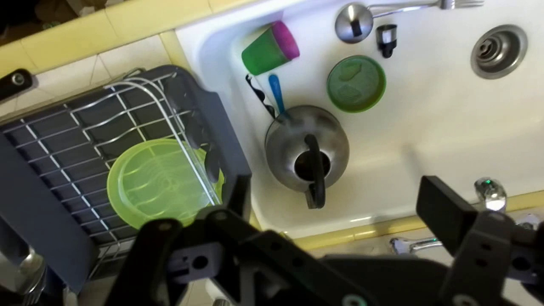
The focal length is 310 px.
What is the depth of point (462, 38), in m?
0.627
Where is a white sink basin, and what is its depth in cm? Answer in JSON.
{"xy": [452, 126], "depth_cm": 71.8}
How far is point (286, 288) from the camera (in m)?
0.079
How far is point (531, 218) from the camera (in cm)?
59.5
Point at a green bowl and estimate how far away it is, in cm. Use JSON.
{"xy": [355, 81], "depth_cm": 64.6}
